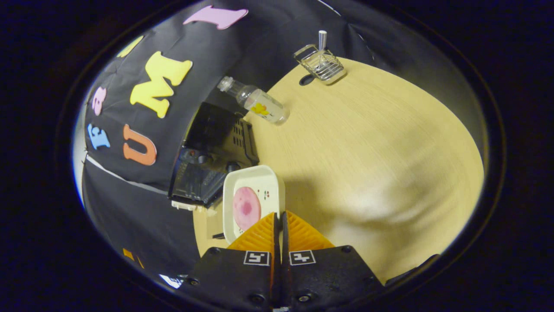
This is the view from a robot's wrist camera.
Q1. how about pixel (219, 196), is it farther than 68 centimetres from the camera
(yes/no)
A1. no

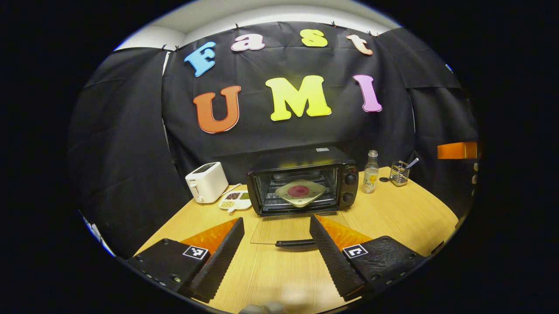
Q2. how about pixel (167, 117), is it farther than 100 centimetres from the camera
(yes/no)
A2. no

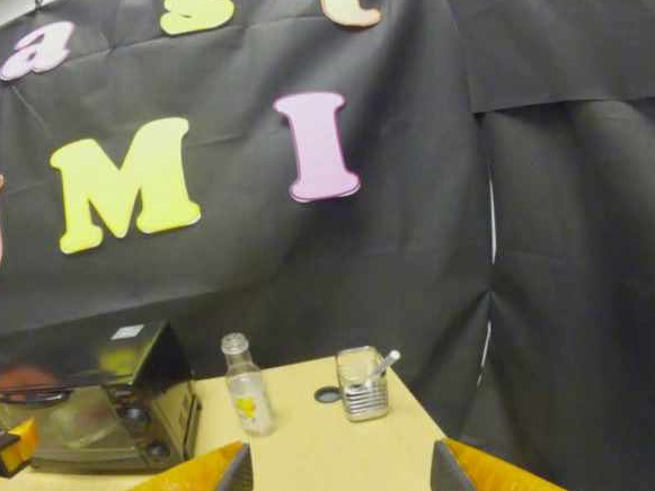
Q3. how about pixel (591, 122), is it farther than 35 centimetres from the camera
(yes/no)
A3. yes

